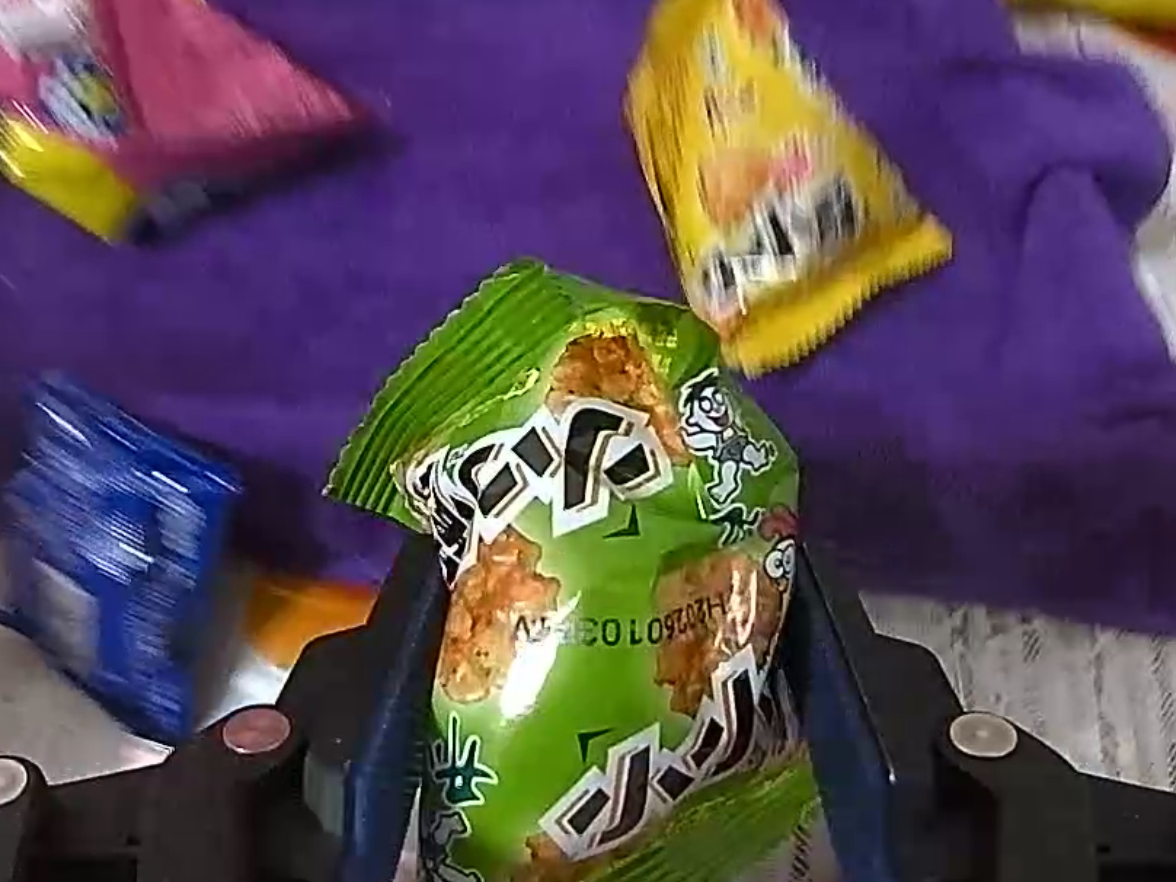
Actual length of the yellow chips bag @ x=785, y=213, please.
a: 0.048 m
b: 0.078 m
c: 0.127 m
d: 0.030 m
b: 0.078 m
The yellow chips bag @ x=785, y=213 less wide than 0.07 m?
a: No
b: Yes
b: Yes
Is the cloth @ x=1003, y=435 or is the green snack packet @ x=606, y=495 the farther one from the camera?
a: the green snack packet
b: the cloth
b: the cloth
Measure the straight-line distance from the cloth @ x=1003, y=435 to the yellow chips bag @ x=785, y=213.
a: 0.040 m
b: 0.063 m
b: 0.063 m
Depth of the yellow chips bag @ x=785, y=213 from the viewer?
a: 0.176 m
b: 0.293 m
a: 0.176 m
